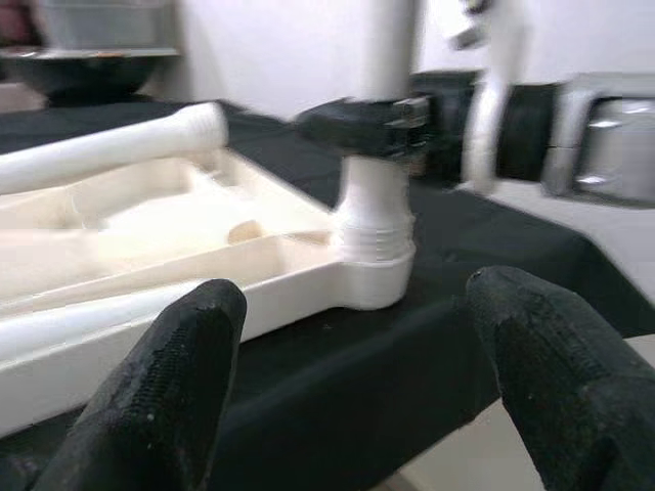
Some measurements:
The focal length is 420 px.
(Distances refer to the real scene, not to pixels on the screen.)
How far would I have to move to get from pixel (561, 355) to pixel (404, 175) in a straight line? about 20.2cm
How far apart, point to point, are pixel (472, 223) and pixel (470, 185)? about 23.4cm
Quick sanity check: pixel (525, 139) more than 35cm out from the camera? nope
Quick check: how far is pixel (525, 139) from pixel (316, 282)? about 14.4cm
